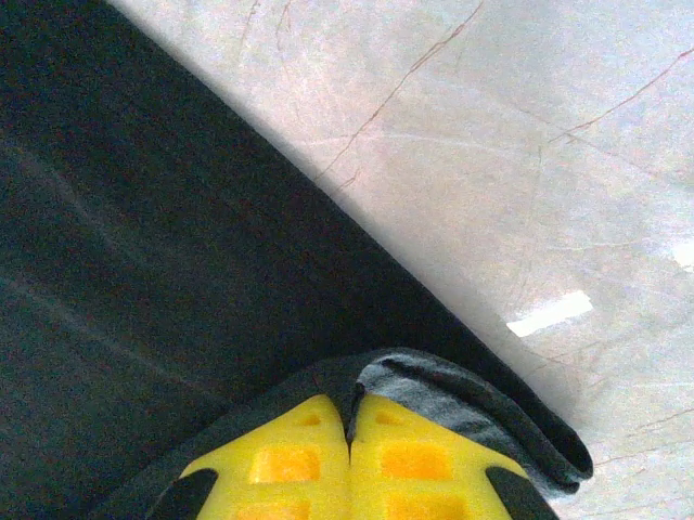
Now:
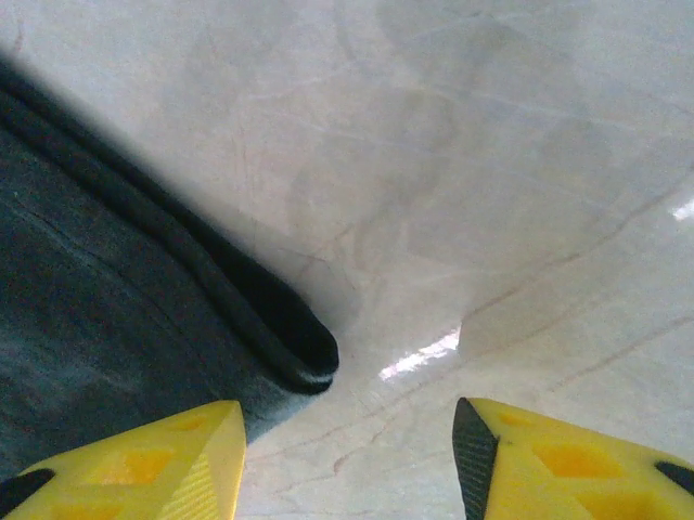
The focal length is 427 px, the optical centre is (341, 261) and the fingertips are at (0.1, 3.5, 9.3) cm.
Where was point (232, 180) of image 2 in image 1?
[505, 298]
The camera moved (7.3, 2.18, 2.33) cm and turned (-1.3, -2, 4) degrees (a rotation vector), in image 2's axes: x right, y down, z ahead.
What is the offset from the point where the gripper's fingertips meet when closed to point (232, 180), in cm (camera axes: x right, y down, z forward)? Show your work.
Same point in image 1: (505, 298)
Lens distortion: small
With the camera's turn undone = (505, 298) rotated by (1.3, 2, -4) degrees = (524, 277)
Parallax in x = 524 - 232 = 292 px
Pixels from centre = 524 - 341 = 183 px
Depth = (focal length × move right - pixels from centre × move ahead) / parallax = (427 × 7.3 - 183 × 2.33) / 292 = (3117.1 - 426.39) / 292 = 2690.71 / 292 = 9.2 cm
Right of the camera = (x - centre x) × depth / focal length = (232 - 341) × 9.2 / 427 = -2.3 cm
Down from the camera = (y - centre y) × depth / focal length = (180 - 261) × 9.2 / 427 = -1.7 cm
From the fingertips = (right, down, depth) - fingertips = (-2.3, -1.7, 9.2) - (0.1, 3.5, 9.3) = (-2.4, -5.2, -0.1) cm
Is that point where the fingertips would close? no
